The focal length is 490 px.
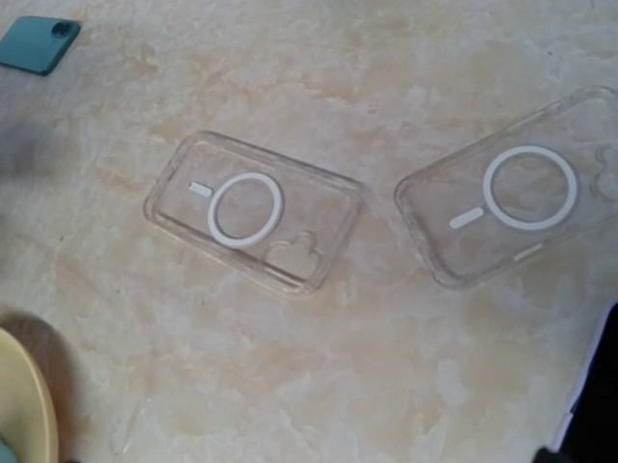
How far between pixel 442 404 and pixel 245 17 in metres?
0.344

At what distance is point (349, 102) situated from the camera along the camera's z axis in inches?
13.28

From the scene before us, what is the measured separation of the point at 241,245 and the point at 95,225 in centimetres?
13.8

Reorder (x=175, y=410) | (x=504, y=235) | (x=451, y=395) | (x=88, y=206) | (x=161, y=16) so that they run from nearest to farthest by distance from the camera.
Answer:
(x=451, y=395) → (x=504, y=235) → (x=175, y=410) → (x=88, y=206) → (x=161, y=16)

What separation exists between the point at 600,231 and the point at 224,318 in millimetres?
230

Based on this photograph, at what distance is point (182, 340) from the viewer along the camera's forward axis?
31.2 cm

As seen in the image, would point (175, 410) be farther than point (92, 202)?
No

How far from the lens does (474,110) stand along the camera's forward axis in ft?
0.995

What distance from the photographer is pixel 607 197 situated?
25.5cm

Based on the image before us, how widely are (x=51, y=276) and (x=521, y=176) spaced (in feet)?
1.164

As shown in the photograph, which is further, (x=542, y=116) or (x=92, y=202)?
(x=92, y=202)

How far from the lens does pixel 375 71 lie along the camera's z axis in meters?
0.340

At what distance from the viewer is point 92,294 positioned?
1.153 feet

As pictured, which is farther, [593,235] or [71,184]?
[71,184]

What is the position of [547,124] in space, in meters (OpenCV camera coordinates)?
(0.151, -0.066, 0.283)

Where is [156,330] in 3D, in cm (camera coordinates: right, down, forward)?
(-9.9, 6.7, 32.2)

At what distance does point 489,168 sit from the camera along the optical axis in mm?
286

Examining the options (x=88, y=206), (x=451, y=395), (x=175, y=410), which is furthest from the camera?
(x=88, y=206)

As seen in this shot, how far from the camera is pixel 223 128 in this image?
1.204 feet

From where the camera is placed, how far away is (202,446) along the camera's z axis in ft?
0.924

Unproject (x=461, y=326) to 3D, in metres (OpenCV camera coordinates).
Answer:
(0.085, 0.052, 0.259)

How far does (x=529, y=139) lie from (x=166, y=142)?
0.267m

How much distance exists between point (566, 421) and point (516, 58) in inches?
9.03
